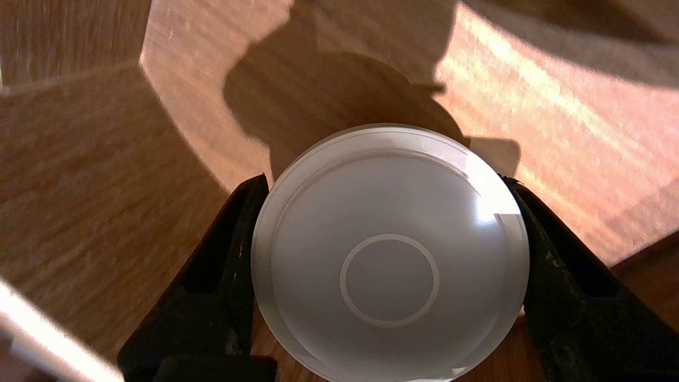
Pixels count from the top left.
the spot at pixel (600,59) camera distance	12.3 centimeters
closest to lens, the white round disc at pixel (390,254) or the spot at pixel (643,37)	the white round disc at pixel (390,254)
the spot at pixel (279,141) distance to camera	17.6 centimeters
